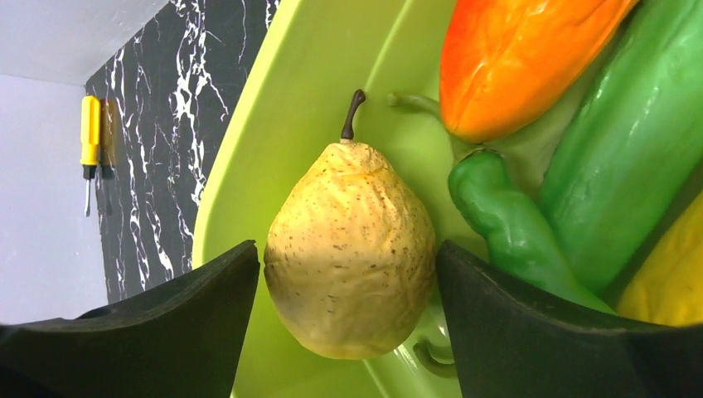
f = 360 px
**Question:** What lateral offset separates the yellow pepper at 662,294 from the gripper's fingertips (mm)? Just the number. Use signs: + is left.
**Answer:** -81

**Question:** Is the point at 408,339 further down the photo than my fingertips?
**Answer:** yes

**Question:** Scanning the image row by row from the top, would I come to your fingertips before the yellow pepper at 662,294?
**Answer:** yes

